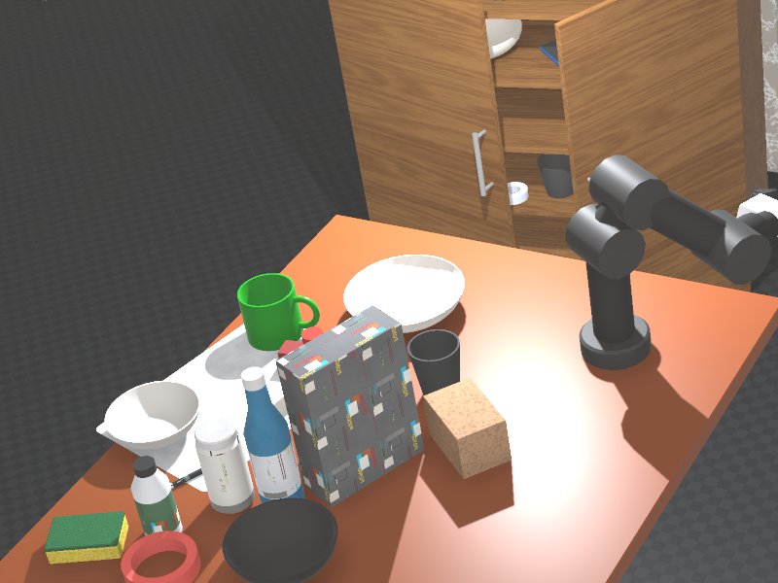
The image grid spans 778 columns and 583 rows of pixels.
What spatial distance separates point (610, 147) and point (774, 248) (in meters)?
0.700

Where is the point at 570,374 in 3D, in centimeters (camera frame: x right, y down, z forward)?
(26.2, 12.0, 266.2)

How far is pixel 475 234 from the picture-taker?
3.896 m

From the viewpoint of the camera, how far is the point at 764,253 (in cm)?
255.9

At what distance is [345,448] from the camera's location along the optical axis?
8.117 ft

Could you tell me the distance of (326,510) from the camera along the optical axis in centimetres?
242.3

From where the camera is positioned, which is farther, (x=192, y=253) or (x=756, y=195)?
(x=192, y=253)

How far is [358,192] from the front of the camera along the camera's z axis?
447.1 cm

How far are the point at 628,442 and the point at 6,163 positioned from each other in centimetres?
275.1

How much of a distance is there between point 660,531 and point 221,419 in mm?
1153

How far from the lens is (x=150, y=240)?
14.558 feet

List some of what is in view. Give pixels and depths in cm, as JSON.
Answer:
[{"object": "jar", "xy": [224, 465], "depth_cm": 246.9}, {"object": "bottle", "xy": [268, 442], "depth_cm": 241.7}]

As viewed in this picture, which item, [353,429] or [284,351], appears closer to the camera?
[353,429]

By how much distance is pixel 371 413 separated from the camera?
2479 mm

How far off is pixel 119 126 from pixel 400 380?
261.5 cm

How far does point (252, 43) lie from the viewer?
17.129 feet

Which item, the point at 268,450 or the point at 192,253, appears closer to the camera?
the point at 268,450

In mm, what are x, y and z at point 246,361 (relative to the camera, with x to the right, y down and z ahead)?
(-217, 107, 2807)
